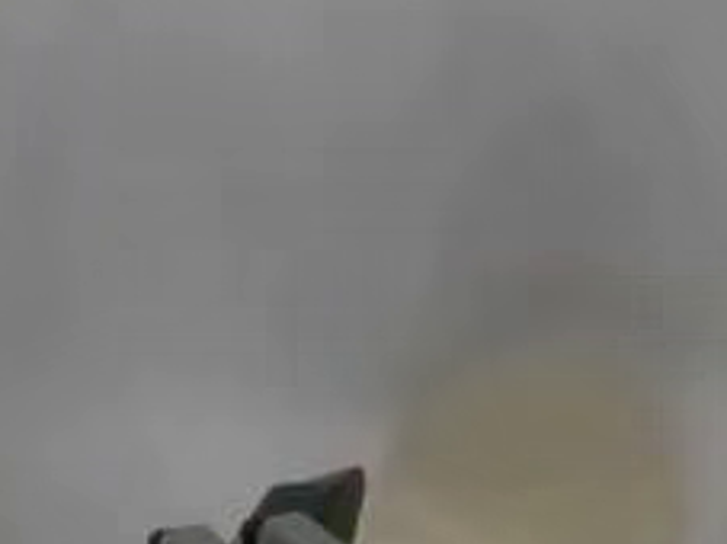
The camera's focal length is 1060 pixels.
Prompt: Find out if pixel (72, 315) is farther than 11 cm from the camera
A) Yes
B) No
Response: A) Yes

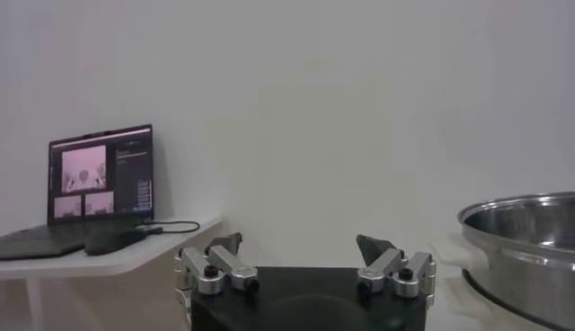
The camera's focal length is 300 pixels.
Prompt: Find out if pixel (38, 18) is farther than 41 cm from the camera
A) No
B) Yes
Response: B) Yes

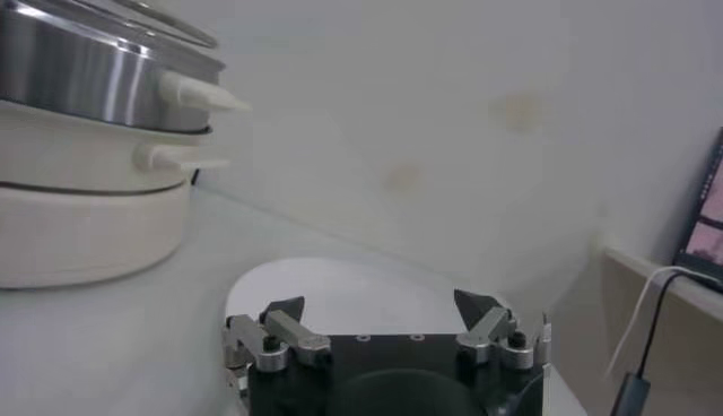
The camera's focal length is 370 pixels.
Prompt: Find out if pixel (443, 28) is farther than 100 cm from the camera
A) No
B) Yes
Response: A) No

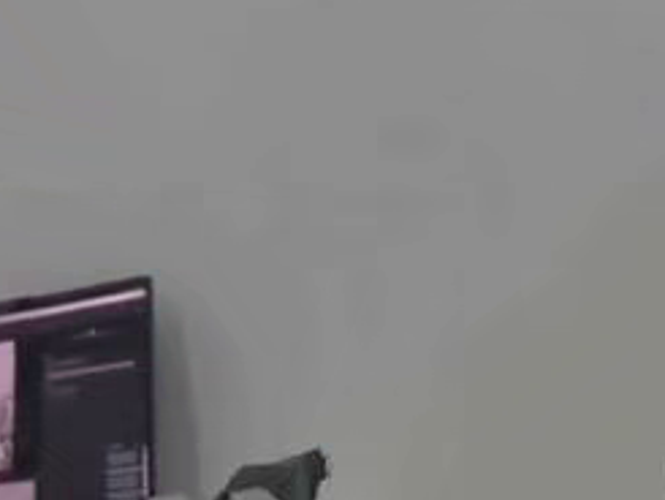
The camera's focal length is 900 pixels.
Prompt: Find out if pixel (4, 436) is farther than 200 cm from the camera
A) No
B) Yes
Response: A) No

